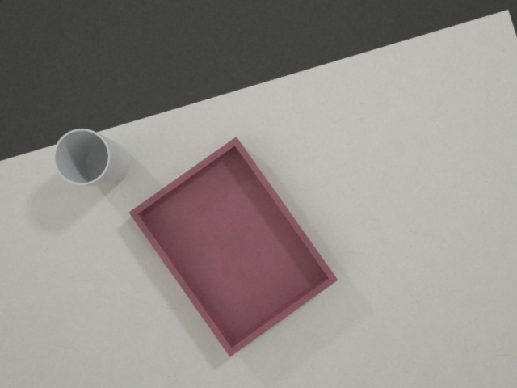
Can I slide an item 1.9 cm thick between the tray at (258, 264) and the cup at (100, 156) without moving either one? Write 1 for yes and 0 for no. 1
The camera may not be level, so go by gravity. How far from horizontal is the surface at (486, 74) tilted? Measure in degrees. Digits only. 0
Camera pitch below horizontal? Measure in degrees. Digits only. 89
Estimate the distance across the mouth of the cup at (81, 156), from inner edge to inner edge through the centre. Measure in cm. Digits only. 5.4
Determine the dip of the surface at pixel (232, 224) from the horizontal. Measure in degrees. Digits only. 0
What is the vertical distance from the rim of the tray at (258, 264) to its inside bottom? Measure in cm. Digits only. 2.5
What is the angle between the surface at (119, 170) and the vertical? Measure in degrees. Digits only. 1
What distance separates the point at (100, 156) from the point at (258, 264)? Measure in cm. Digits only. 22.8
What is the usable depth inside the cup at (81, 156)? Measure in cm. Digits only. 7.7
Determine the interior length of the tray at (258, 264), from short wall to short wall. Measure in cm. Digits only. 18.3
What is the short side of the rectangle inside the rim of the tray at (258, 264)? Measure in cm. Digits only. 13.4
